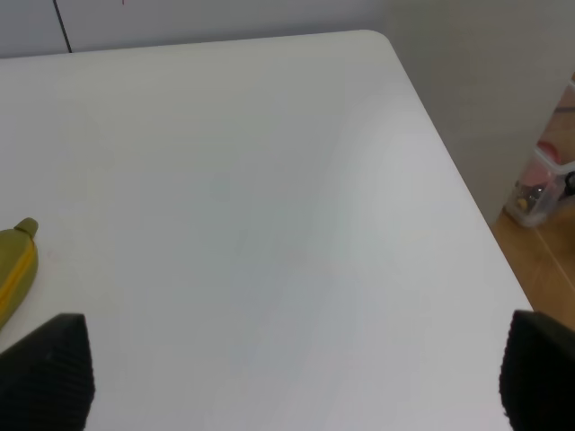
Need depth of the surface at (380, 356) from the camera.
427mm
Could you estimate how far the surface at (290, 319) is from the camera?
446mm
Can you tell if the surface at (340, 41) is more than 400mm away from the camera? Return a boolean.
true
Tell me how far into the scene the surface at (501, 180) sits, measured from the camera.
1157mm
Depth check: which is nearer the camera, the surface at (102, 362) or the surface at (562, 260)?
the surface at (102, 362)
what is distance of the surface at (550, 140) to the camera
1304mm
